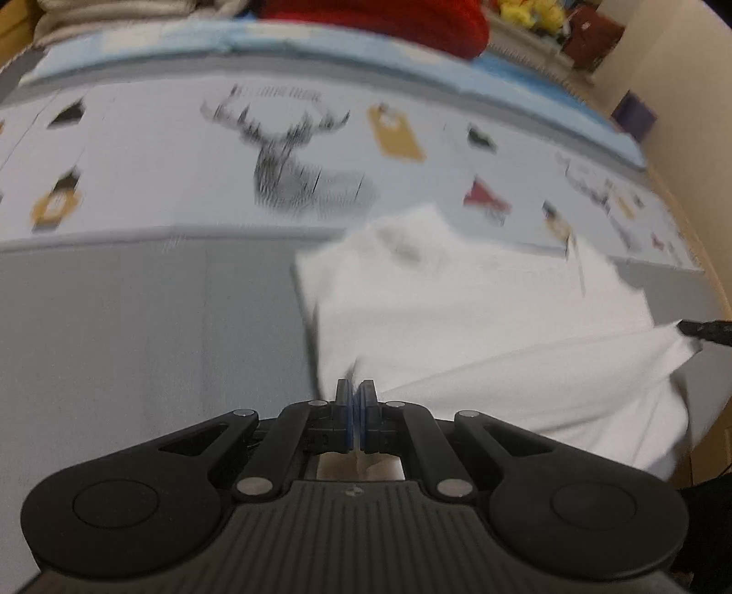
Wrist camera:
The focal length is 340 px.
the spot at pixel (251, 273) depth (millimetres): 247
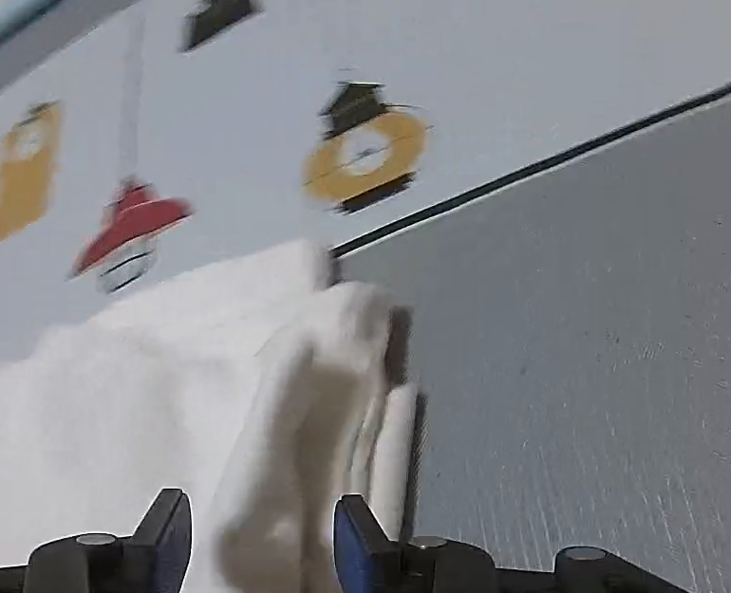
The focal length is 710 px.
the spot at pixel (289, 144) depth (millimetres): 335
